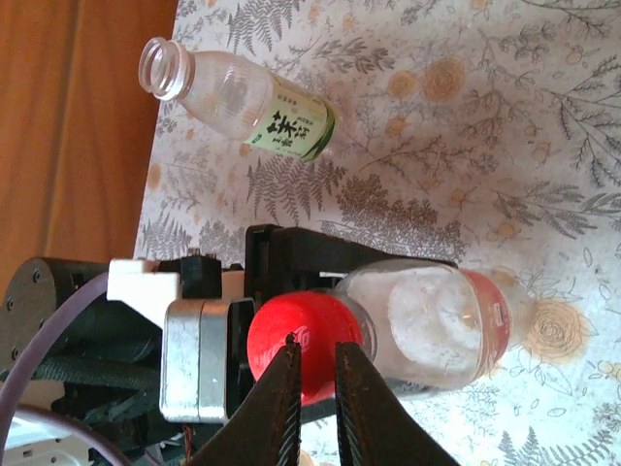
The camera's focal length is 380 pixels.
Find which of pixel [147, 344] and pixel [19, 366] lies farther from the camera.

Pixel [147, 344]

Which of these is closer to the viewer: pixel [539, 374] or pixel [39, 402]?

Pixel [39, 402]

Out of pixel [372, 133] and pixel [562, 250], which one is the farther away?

Pixel [372, 133]

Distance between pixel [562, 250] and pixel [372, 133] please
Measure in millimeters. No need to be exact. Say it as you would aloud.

One hundred ninety-five millimetres

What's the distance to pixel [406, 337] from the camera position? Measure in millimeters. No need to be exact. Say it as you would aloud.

One hundred fifty-one millimetres

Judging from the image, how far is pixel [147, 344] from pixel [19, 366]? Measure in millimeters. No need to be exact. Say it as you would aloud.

Seventy-seven millimetres

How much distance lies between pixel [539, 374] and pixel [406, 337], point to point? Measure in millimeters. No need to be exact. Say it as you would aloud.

One hundred eighty-five millimetres

